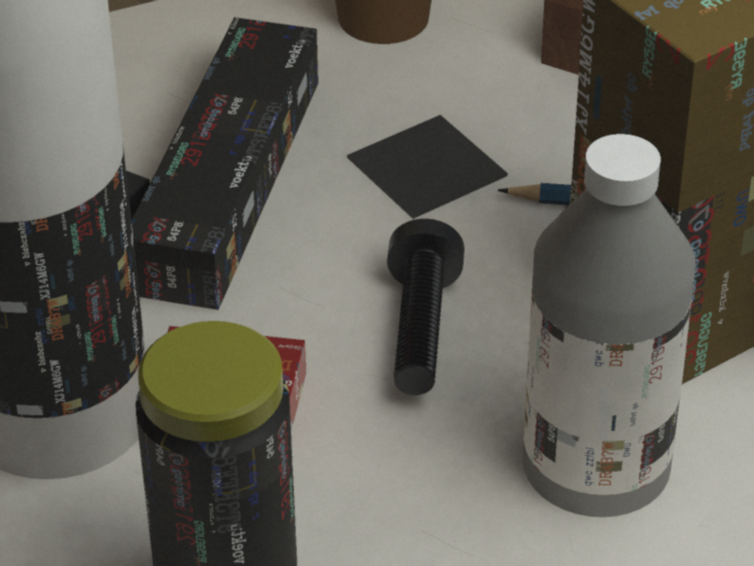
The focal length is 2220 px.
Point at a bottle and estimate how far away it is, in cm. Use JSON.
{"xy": [607, 339], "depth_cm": 92.3}
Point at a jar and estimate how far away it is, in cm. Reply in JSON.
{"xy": [216, 448], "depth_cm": 86.6}
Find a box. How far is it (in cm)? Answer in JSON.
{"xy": [223, 162], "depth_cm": 112.4}
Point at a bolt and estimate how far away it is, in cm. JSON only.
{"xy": [423, 280], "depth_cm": 107.4}
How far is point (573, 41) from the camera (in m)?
1.228
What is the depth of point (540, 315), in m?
0.941
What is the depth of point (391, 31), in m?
1.257
